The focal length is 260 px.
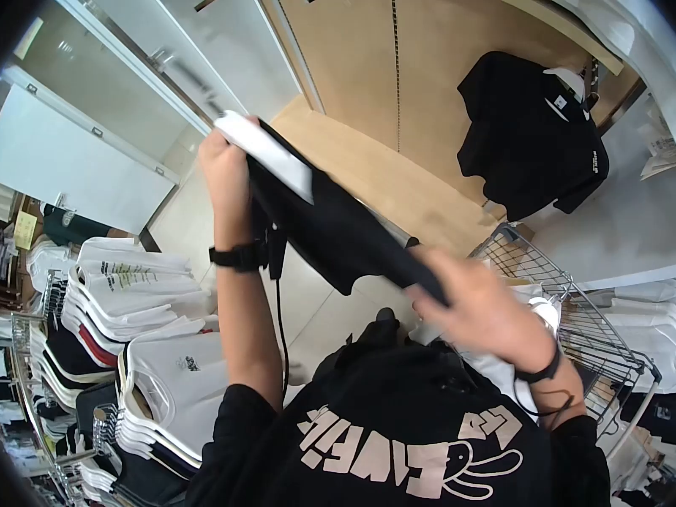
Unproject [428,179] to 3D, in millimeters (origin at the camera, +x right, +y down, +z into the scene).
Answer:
(507, -425, 1365)

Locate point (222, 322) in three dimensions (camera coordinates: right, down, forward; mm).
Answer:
(-153, 90, 311)

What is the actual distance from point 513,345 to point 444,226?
1.282m

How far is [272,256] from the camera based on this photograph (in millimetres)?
355

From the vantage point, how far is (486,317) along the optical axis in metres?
0.172

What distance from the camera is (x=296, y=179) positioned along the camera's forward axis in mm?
205

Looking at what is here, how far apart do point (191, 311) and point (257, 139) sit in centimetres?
104.3

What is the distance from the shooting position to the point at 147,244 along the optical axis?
197.8 centimetres

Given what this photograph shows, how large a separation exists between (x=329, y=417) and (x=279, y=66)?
180.6 cm

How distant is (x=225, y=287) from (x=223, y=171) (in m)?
0.143

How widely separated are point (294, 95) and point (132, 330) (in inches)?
67.83

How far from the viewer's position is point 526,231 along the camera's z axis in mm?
1272

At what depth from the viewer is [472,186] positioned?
1.273 metres

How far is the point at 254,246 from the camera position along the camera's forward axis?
334 mm

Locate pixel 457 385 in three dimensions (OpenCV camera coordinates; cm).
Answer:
(15.7, 17.5, 28.6)

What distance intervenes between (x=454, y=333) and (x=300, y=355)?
145.6 cm

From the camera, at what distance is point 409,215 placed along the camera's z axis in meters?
1.328

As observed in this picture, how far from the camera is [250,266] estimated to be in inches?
12.99
